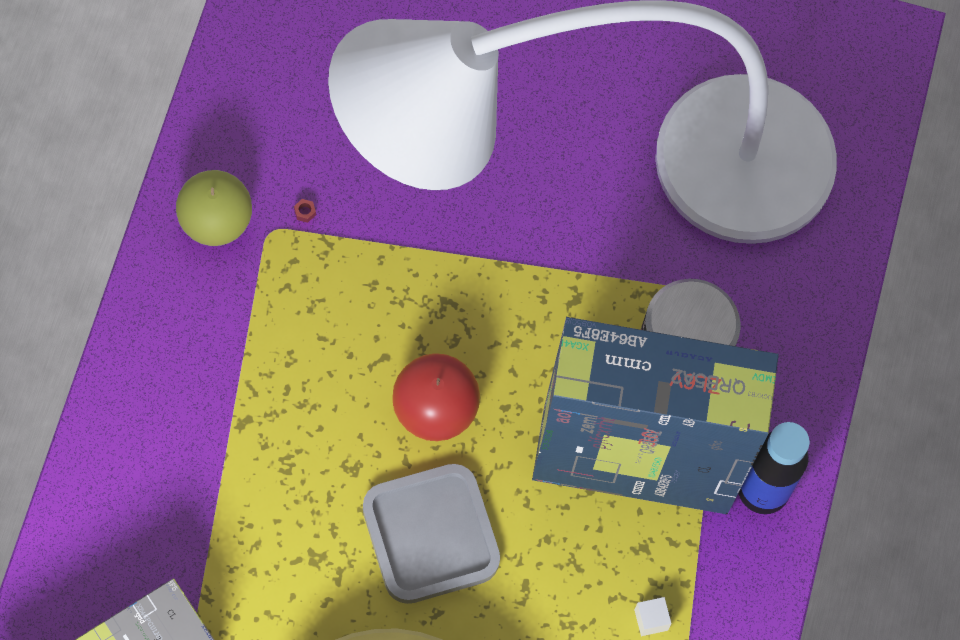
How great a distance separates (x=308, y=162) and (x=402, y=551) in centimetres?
34.4

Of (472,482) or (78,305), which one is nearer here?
(472,482)

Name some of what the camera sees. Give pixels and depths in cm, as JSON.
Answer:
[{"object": "tray", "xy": [431, 533], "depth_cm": 206.7}, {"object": "nut", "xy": [304, 204], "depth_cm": 216.0}]

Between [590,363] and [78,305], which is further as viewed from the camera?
[78,305]

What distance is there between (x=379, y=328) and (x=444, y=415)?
0.120 m

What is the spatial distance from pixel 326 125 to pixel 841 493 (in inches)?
38.16

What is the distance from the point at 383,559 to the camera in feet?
6.720

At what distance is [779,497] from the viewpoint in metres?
2.051

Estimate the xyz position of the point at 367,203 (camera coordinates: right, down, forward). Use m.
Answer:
(-0.093, -0.096, 2.169)

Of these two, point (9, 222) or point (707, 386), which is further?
point (9, 222)

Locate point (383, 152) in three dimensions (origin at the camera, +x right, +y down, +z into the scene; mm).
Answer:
(-70, -122, 1906)

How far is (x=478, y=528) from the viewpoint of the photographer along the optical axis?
2.071m

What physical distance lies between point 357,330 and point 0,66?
3.517 feet

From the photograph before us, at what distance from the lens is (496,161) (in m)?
2.190

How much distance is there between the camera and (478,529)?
2.070 metres

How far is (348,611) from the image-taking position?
2.044 meters

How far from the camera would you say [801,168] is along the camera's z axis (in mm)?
2183

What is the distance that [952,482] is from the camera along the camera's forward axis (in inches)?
115.49
